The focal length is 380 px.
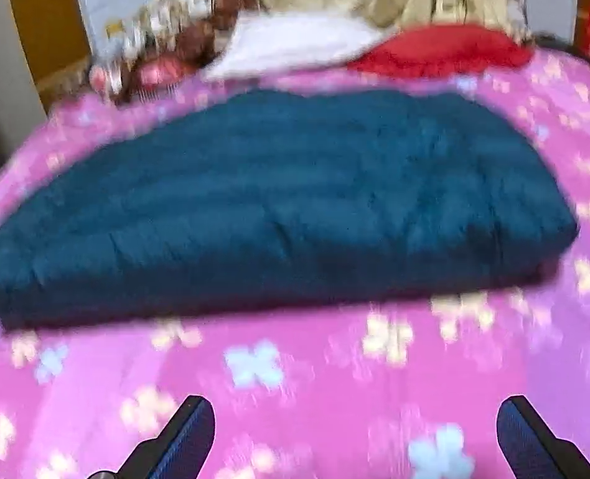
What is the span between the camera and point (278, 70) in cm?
78.7

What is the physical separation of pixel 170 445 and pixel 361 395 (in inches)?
6.08

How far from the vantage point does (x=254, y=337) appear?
263 mm

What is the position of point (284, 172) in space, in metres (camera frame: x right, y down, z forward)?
(-0.008, -0.046, 0.258)

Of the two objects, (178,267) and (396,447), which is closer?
(396,447)

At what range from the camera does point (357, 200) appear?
0.24 metres

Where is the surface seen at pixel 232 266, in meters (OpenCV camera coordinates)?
(-0.041, 0.017, 0.246)

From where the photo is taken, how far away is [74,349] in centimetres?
28.8

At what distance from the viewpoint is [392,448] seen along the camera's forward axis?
0.598 feet

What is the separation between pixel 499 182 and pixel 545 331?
107 millimetres

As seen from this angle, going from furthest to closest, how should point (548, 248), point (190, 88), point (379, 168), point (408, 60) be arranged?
point (190, 88) > point (408, 60) > point (379, 168) > point (548, 248)

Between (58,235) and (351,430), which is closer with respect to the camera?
(351,430)

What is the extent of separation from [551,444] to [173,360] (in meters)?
0.25

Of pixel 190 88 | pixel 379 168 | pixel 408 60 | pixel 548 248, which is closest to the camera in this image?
pixel 548 248

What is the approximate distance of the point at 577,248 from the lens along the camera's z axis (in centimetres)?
26.5

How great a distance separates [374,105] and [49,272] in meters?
0.32

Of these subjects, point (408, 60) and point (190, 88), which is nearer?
point (408, 60)

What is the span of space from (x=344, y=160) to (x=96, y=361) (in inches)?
9.75

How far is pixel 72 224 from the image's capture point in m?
0.28

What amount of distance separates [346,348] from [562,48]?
1353mm

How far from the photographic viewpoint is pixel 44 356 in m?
0.29

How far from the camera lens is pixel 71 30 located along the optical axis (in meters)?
1.14

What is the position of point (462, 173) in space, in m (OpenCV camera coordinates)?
(0.111, -0.047, 0.241)
